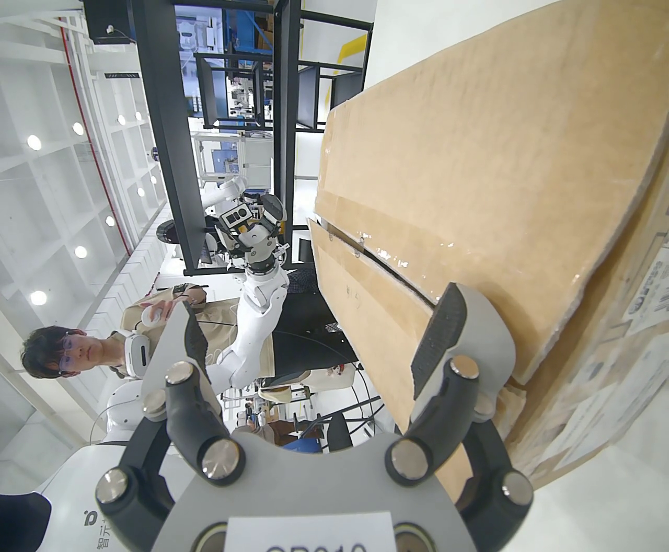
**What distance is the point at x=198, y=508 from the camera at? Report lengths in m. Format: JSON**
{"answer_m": 0.050}

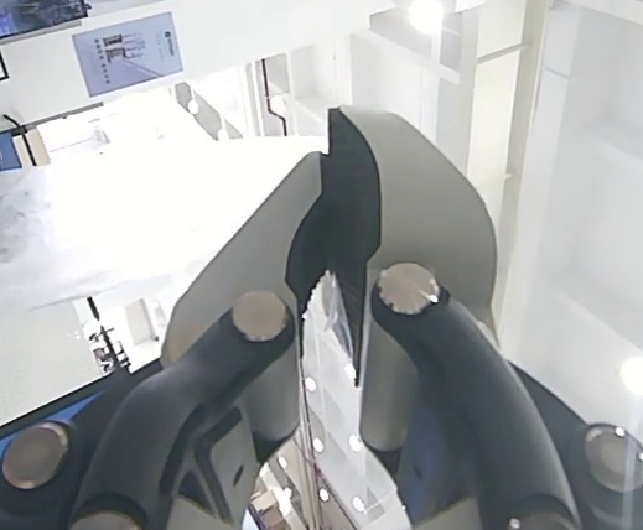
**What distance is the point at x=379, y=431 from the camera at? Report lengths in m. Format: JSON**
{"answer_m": 0.097}

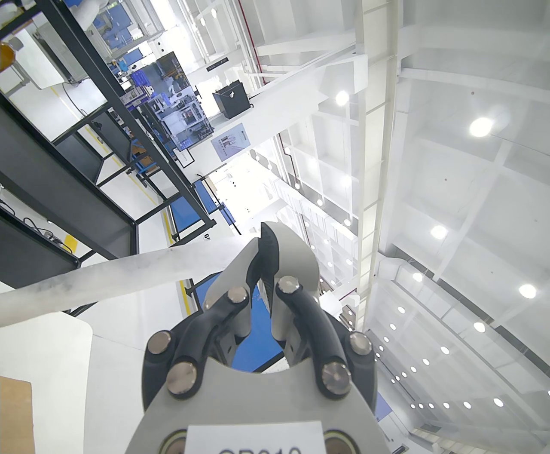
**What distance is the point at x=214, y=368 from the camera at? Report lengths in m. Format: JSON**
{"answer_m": 0.061}

